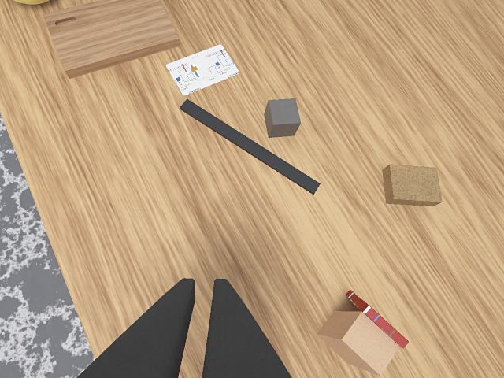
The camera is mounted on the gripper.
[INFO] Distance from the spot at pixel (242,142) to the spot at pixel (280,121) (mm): 55 millimeters
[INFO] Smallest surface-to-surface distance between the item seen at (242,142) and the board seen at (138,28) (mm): 84 millimeters
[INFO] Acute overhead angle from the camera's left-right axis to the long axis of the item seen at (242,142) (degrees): 32 degrees
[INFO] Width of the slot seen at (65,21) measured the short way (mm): 10 millimeters
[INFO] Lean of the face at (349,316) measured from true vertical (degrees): 0 degrees
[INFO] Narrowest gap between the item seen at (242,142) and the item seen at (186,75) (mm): 8 millimeters
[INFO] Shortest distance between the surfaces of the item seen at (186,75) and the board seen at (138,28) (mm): 20 millimeters
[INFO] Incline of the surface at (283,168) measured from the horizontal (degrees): 1 degree
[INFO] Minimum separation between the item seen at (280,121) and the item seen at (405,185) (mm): 124 millimeters
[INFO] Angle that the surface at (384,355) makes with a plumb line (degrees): 90 degrees
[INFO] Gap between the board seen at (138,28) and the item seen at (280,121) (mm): 154 millimeters
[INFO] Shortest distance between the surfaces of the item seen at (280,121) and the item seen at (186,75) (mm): 71 millimeters
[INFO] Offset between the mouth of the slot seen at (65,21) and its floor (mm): 5 millimeters
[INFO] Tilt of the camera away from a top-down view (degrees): 21 degrees
